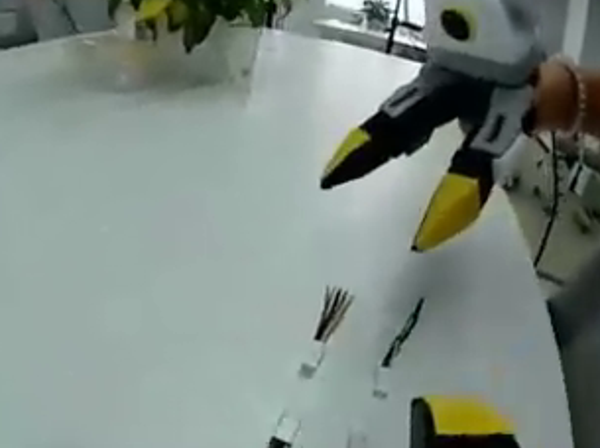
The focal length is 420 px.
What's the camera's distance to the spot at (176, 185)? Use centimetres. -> 37.3
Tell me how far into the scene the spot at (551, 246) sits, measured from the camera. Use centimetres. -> 236.1
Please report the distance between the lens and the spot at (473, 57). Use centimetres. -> 23.8
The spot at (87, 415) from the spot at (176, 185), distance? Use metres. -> 0.245
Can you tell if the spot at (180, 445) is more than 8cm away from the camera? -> Yes.
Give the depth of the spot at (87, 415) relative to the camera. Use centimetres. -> 16.6
